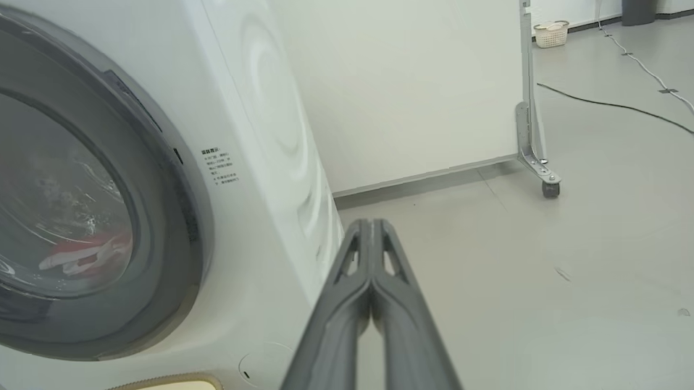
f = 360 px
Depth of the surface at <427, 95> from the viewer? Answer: About 98.7cm from the camera.
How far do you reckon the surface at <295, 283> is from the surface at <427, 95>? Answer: ~69.5cm
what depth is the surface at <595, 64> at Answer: 196.1cm, roughly.
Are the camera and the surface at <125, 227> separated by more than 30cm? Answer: yes
